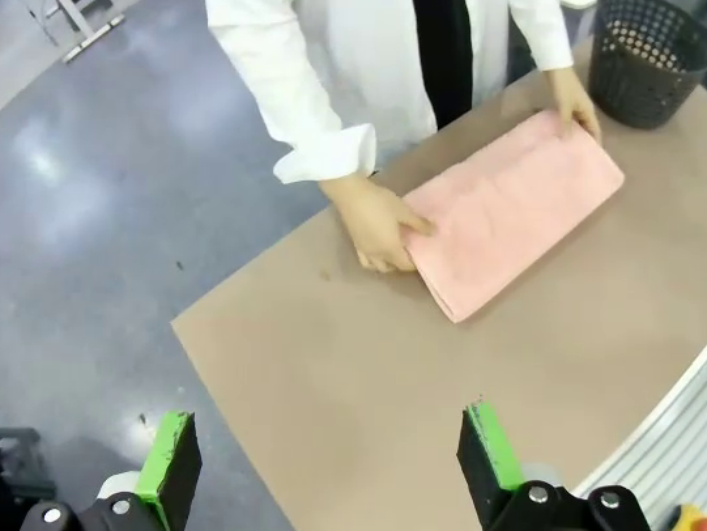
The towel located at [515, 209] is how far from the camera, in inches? Somewhere near 28.0 in.
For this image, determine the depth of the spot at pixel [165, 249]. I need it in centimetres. 185.5 cm from the camera.
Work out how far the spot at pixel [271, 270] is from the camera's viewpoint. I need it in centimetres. Roughly 76.9 cm.
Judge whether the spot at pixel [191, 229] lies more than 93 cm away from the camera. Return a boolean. True
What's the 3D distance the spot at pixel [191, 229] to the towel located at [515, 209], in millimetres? roughly 1482 mm
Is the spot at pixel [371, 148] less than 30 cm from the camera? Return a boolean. False
